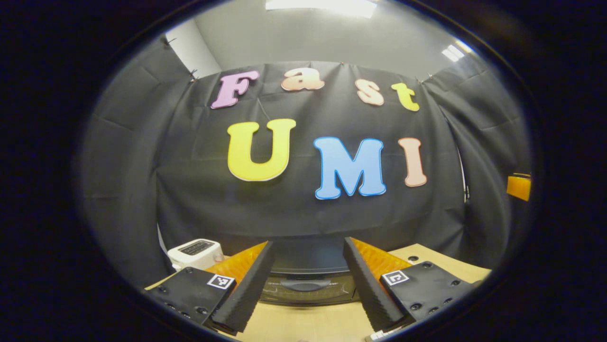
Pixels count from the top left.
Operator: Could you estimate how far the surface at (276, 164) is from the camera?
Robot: 65.5 centimetres.
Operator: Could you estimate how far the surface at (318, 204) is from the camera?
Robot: 65.3 centimetres.
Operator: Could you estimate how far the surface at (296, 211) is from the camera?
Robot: 64.5 centimetres.
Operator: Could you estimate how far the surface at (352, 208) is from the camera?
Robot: 64.8 centimetres.
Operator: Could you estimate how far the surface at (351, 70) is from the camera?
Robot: 78.4 centimetres.
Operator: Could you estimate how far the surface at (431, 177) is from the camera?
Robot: 68.1 centimetres.
